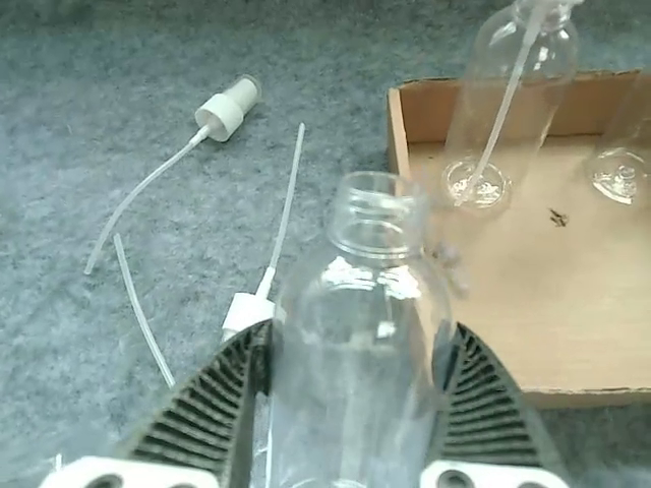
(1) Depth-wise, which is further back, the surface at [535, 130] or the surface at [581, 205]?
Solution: surface at [581, 205]
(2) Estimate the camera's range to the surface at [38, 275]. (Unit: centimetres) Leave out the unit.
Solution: 23.3
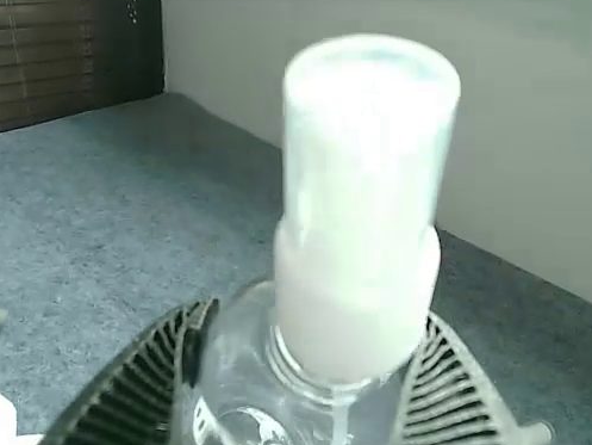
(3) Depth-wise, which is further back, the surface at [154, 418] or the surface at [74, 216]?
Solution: surface at [74, 216]
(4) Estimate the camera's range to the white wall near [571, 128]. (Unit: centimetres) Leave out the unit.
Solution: 43.7
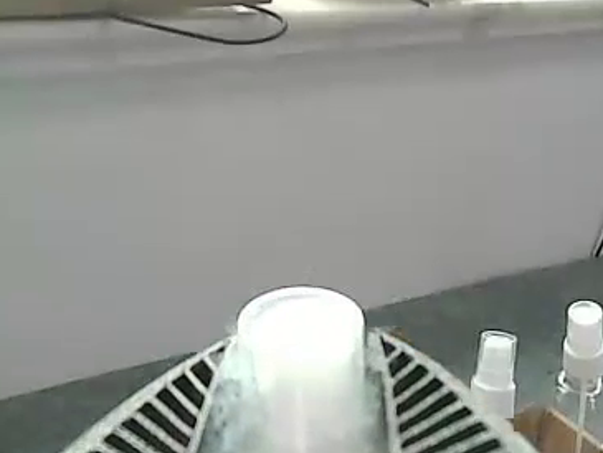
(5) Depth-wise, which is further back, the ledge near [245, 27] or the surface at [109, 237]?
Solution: surface at [109, 237]
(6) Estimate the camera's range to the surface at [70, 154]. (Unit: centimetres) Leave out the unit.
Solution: 47.7
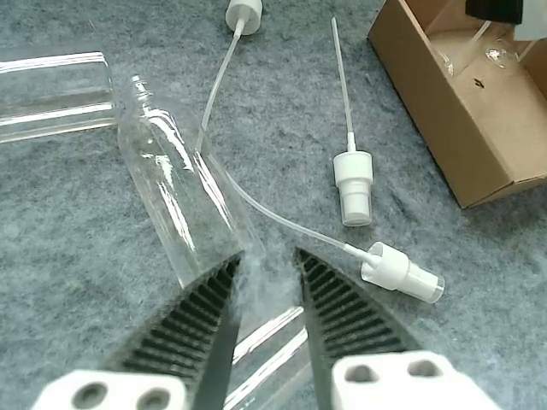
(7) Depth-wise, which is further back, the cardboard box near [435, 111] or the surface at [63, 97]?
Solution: cardboard box near [435, 111]
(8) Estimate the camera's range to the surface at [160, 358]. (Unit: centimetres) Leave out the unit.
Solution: 8.4
